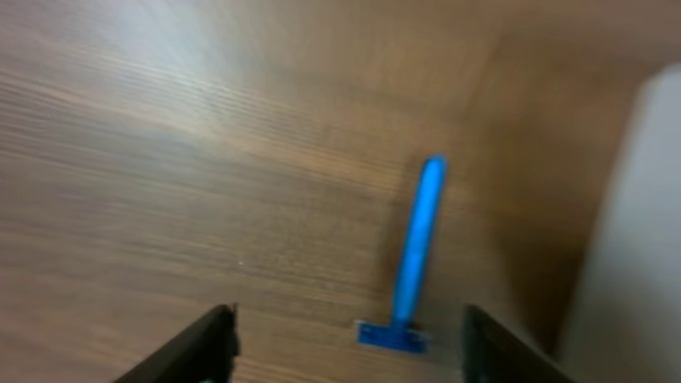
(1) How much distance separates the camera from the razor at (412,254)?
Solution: It's 22.9 cm away.
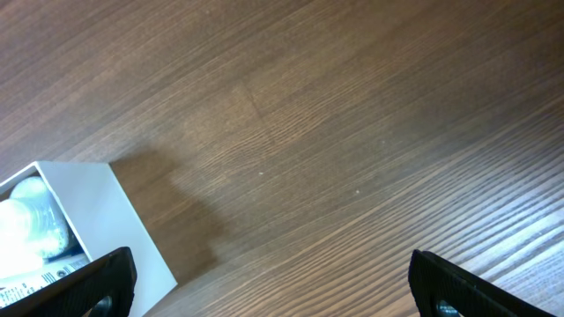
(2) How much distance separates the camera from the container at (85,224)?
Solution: It's 28.6 cm away.
